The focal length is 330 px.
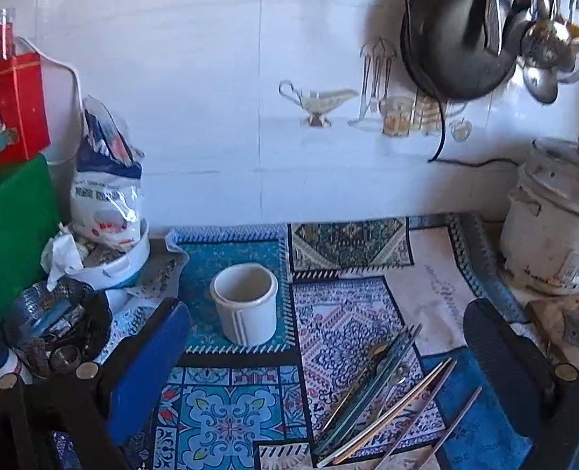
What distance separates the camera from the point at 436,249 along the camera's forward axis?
640 mm

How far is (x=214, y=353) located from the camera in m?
0.46

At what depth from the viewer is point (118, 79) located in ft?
1.55

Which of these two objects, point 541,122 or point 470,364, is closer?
point 470,364

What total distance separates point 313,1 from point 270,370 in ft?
1.84

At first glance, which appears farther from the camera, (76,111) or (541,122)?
(541,122)

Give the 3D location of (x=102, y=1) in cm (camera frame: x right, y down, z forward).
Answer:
(-33.5, -38.0, 39.0)

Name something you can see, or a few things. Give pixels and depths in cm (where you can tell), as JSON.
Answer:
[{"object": "patterned blue mat", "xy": [229, 421], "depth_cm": 36.7}, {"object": "white ceramic holder cup", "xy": [245, 303]}]

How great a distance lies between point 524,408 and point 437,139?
0.59 metres

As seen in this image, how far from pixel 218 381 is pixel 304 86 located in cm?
47.1

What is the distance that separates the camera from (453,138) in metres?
0.57

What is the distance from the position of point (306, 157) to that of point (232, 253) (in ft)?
0.77

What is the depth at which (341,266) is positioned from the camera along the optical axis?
63.0cm

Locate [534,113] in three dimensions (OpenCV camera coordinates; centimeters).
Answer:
(52.6, -25.6, 53.5)

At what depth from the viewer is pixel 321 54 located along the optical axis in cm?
47.6

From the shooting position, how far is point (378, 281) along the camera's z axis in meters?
0.59

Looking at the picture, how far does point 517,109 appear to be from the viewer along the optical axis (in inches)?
20.85

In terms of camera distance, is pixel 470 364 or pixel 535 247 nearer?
pixel 470 364
